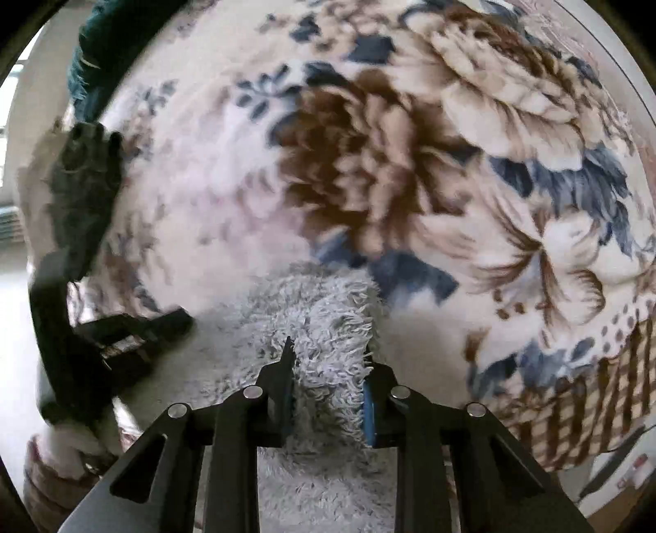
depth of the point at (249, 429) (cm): 6.1
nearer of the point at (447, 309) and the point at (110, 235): point at (447, 309)
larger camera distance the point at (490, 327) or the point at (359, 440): point at (490, 327)
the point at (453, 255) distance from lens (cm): 11.4
